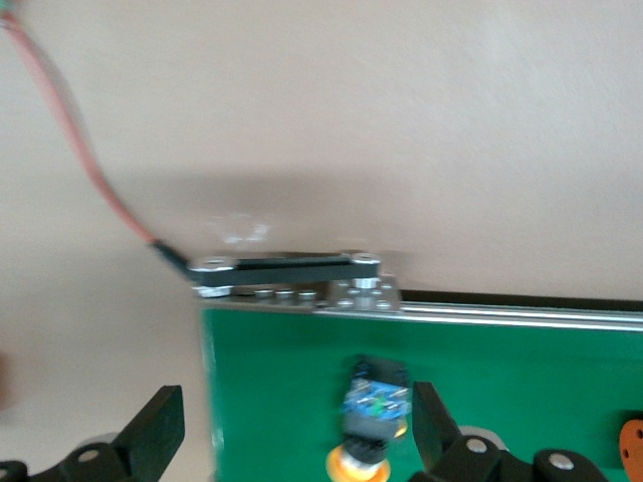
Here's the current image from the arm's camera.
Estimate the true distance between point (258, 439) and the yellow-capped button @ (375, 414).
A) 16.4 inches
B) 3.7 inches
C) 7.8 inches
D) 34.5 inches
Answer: B
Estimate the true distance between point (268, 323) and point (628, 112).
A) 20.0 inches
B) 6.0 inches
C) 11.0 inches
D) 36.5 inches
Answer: C
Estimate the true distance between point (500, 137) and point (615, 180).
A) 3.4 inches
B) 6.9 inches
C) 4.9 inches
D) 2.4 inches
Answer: A
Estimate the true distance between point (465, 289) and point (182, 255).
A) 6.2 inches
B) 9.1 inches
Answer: B
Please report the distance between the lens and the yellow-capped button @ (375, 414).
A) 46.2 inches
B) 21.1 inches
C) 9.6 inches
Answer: C
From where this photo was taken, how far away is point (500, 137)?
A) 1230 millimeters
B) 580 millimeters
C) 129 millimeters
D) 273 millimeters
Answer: D
